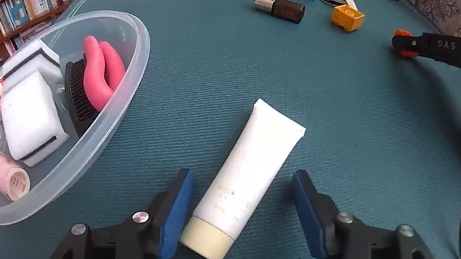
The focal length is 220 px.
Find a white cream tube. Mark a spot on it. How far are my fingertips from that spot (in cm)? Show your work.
Where the fingertips would meet: pixel (242, 176), depth ≈ 13.1 cm
White cream tube: pixel (247, 178), depth ≈ 10.9 cm
Ahead = object depth - fingertip depth = 10.9 - 13.1 = -2.2 cm
Right of the fingertips ≈ 0.3 cm
Down from the fingertips ≈ -0.4 cm
Distance = √(ahead² + right² + down²) = √((-2.2)² + 0.3² + (-0.4)²) = 2.3 cm
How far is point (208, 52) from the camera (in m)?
0.192
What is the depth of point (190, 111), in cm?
15.1
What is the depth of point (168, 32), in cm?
21.3
